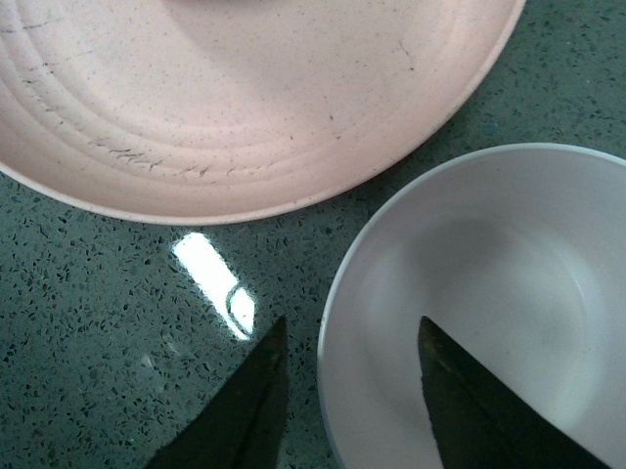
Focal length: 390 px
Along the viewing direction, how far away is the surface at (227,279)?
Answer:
Estimated at 14.8 cm.
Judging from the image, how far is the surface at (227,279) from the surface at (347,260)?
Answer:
~6.7 cm
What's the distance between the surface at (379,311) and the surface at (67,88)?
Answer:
Straight line: 14.8 cm.
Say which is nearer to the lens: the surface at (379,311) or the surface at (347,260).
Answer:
The surface at (347,260) is closer.
